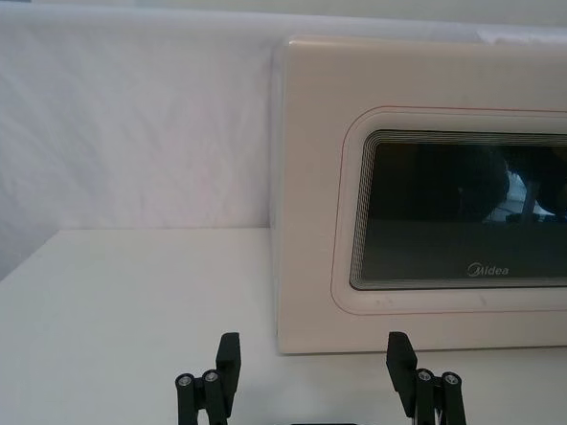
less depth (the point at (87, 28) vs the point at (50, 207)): the point at (87, 28)
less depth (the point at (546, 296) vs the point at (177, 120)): the point at (546, 296)
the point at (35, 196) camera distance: 54 cm
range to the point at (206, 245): 53 cm
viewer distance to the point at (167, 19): 47 cm
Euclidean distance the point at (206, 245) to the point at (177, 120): 18 cm
